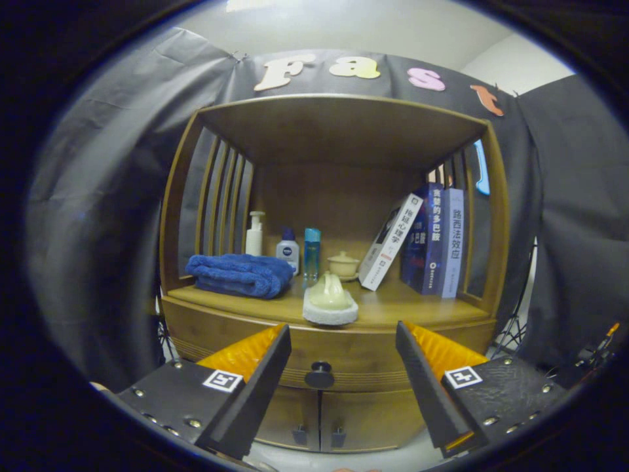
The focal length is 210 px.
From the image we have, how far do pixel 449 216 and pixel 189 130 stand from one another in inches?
21.15

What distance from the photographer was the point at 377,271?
0.430m

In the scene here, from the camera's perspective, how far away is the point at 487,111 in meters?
0.596

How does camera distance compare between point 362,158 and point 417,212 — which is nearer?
point 417,212

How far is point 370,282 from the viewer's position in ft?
1.414

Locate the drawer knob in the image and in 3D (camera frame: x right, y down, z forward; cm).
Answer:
(318,375), at (-0.2, 19.1, 20.6)

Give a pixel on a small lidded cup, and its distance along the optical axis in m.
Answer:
(344,263), 0.501 m

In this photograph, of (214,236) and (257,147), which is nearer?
(214,236)

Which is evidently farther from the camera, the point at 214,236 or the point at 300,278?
the point at 300,278

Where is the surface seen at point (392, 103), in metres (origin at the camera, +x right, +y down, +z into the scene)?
(0.116, -0.253, 0.272)

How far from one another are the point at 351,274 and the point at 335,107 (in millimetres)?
420

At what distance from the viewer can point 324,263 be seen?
613 millimetres

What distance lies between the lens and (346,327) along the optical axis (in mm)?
250

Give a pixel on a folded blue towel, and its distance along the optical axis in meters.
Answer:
(240, 275), 0.336 meters

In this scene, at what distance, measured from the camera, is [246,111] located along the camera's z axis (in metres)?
0.332

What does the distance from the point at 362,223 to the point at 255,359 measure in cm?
55.8

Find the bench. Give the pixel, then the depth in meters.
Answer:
(406,307), 0.315 meters

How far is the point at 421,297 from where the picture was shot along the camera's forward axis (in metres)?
0.368

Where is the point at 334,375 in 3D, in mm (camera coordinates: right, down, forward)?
(19, 219, 236)

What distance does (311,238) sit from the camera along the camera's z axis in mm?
529

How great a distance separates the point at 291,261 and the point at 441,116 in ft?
1.669

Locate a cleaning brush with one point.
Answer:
(329, 307)
